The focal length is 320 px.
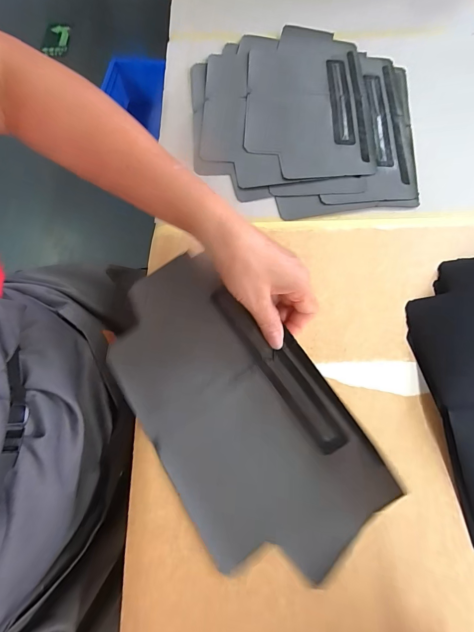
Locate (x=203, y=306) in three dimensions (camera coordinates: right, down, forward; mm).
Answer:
(-34, -17, 323)

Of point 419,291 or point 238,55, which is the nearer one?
point 419,291

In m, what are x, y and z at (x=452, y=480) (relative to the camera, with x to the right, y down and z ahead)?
(0.186, 0.133, 0.317)

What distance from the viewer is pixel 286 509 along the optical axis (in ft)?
1.000

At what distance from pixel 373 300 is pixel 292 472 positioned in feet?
0.615

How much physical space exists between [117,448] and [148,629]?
151 millimetres

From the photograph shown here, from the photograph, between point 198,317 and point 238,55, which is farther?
point 238,55

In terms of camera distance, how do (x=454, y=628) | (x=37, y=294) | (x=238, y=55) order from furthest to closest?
(x=238, y=55)
(x=37, y=294)
(x=454, y=628)

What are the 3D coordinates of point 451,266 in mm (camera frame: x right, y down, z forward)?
(237, -63, 360)

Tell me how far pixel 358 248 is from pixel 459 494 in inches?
9.47

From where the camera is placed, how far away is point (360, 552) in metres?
0.303

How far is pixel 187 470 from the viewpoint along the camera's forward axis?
31.2 centimetres

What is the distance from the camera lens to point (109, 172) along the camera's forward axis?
0.783 ft

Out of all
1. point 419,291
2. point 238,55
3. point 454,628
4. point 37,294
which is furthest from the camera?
point 238,55

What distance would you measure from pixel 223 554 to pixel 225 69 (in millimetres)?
584

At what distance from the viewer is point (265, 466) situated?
1.030 ft

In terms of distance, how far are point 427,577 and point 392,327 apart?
0.655ft

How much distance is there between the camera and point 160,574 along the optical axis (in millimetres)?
293

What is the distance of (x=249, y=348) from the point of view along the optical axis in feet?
1.067

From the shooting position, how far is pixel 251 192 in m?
0.382

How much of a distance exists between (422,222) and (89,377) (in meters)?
0.421

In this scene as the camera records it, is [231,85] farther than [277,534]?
Yes

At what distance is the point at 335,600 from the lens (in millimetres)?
298
